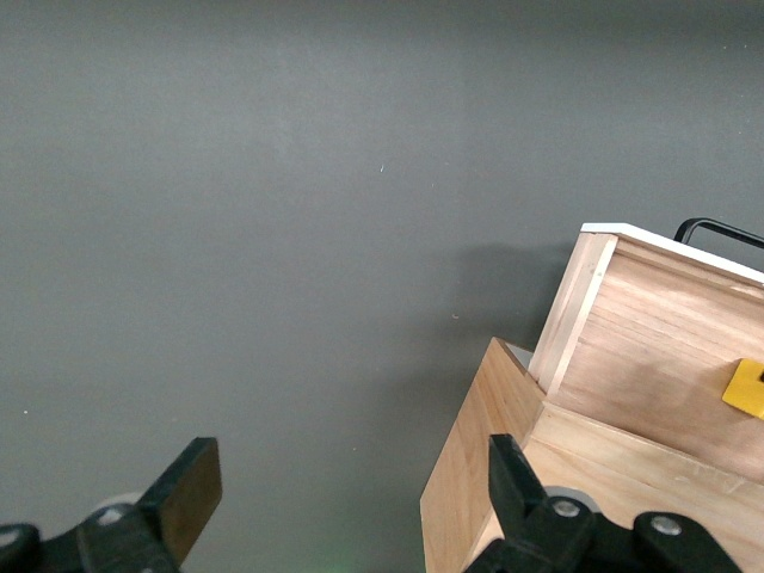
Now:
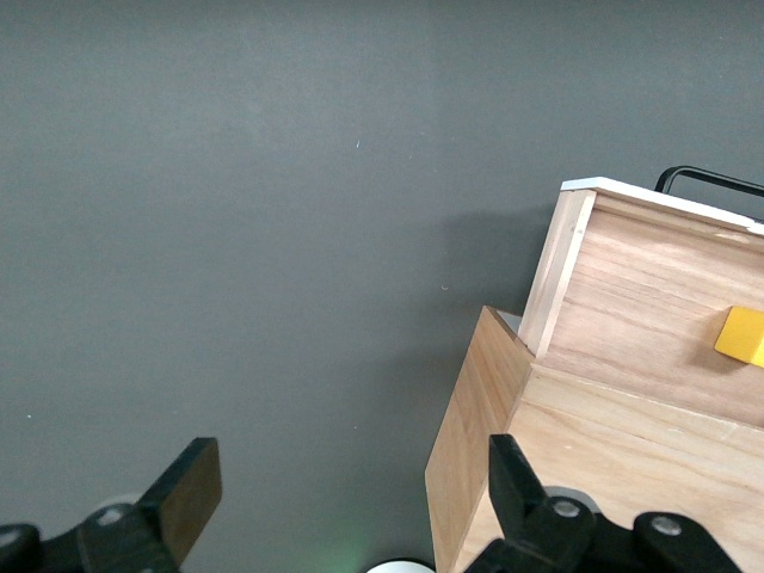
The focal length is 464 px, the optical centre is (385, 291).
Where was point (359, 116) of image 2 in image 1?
[386, 141]
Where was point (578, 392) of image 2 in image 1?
[588, 433]
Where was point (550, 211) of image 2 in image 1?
[567, 250]
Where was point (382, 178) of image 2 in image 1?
[403, 203]
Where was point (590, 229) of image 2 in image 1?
[608, 272]
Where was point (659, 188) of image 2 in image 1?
[678, 237]
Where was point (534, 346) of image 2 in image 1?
[545, 384]
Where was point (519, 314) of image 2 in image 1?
[529, 349]
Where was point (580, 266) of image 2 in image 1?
[595, 308]
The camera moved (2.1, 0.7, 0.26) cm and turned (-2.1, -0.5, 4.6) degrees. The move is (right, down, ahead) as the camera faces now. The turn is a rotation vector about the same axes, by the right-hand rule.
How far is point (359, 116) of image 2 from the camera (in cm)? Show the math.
In image 1: (386, 141)
Lens distortion: small
Without the rotation = (386, 141) rotated by (2.1, 0.5, -4.6) degrees = (377, 122)
Parallax in x = 377 - 359 = 18 px
Pixels from centre = 377 - 385 = -8 px
Depth = (focal length * move right - pixels from centre * move ahead) / parallax = (464 * 2.1 - (-8) * 0.26) / 18 = (974.4 - (-2.08)) / 18 = 976.48 / 18 = 54.2 cm
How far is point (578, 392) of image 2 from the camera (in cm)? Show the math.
In image 1: (588, 433)
Lens distortion: small
Without the rotation = (588, 433) rotated by (2.1, 0.5, -4.6) degrees = (601, 398)
Parallax in x = 601 - 578 = 23 px
Pixels from centre = 601 - 385 = 216 px
Depth = (focal length * move right - pixels from centre * move ahead) / parallax = (464 * 2.1 - 216 * 0.26) / 23 = (974.4 - 56.16) / 23 = 918.24 / 23 = 39.9 cm
